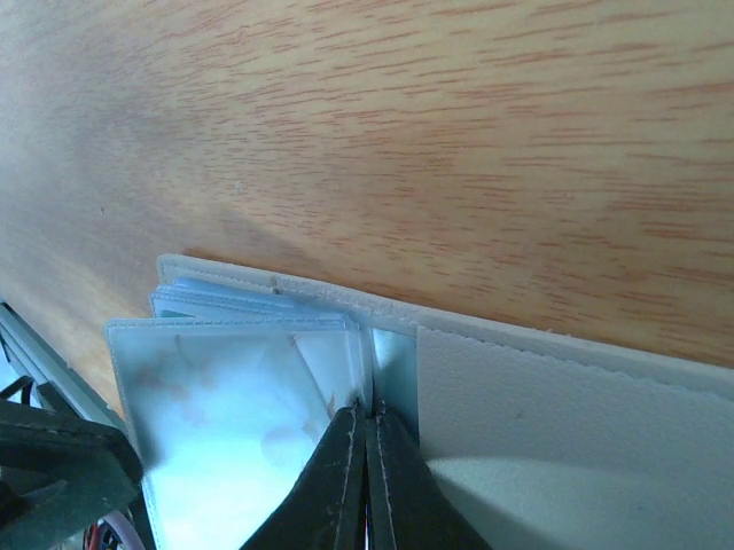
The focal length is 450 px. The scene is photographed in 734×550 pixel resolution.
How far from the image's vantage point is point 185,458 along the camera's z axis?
0.355ft

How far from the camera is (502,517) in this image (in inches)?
3.15

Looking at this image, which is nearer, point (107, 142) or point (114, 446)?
point (114, 446)

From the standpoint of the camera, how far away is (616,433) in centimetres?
6.3

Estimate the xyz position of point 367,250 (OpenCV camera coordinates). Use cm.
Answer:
(0.1, -0.4, 8.6)

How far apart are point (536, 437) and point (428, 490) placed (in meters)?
0.022

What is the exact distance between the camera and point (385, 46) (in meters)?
0.071

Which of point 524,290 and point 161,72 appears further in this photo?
point 161,72

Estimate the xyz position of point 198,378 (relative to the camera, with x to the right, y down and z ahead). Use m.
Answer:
(-0.037, 0.024, 0.101)

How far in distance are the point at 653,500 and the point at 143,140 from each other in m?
0.150

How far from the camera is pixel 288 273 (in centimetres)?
10.6

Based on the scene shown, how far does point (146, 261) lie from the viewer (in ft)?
0.537

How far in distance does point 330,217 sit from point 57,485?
0.082 m

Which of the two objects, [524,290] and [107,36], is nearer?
[524,290]

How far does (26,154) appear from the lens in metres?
0.235

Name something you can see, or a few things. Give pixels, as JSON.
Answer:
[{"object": "clear sleeve", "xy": [229, 401]}]

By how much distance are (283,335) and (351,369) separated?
16 millimetres

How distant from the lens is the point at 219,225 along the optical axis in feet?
0.396
